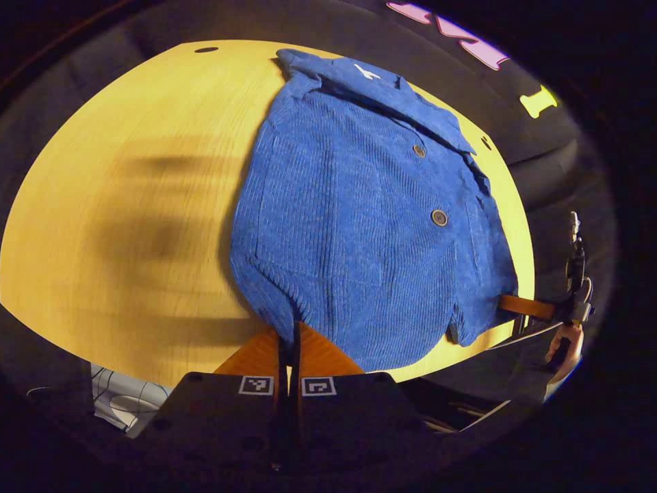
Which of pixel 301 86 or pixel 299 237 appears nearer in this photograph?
pixel 299 237

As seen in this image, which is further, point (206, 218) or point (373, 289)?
point (373, 289)

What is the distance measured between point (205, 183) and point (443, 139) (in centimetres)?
36.4

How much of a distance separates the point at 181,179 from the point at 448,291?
284mm

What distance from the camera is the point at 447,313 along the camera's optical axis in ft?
0.64

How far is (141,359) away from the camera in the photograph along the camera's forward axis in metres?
0.10

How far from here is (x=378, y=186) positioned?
0.712 ft

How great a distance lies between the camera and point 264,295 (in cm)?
14.1

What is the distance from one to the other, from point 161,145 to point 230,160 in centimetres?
8.0

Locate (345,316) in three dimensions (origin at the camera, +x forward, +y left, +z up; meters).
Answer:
(0.163, -0.015, -0.062)

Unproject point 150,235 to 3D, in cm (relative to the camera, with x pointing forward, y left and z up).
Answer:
(13.1, 13.9, 1.1)

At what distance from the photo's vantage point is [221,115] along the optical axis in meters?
0.18

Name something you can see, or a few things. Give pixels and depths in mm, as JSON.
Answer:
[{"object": "blue corduroy jacket", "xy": [358, 218], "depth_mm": 195}, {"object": "wooden table", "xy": [124, 205], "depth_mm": 125}]

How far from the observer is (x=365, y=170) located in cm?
21.6

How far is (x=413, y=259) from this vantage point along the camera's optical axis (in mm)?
202

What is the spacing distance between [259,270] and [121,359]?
0.16 m

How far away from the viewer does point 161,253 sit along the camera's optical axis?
132mm

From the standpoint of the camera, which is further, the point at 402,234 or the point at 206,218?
the point at 402,234
